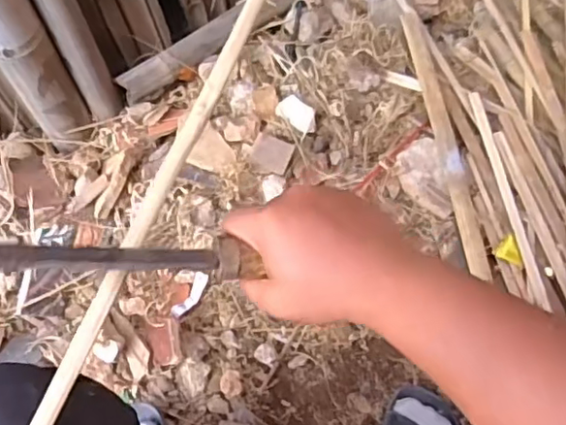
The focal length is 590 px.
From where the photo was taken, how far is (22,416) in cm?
35.9

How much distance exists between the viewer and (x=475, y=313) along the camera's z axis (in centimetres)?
33.3

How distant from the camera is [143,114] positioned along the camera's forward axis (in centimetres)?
88.0

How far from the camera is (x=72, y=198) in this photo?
2.783ft

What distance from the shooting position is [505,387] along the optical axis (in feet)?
1.04

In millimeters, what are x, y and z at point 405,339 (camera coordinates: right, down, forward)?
(70, 75, 349)

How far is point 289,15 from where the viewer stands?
3.130 ft

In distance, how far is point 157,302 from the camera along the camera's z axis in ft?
2.62

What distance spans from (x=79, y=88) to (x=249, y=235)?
0.56 meters

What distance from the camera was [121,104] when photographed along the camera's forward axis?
2.907 feet

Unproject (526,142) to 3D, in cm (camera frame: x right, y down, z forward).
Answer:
(33.3, -9.3, 86.8)

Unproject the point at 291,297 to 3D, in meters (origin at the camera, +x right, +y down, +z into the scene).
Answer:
(0.004, 0.056, 0.383)

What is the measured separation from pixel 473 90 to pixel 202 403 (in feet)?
1.98

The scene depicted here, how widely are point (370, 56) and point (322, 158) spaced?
0.18 m

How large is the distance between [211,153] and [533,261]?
0.46 metres

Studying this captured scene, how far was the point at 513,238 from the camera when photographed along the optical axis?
82.5 centimetres

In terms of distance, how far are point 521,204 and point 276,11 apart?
18.22 inches

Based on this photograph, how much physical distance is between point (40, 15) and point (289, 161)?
0.38 metres
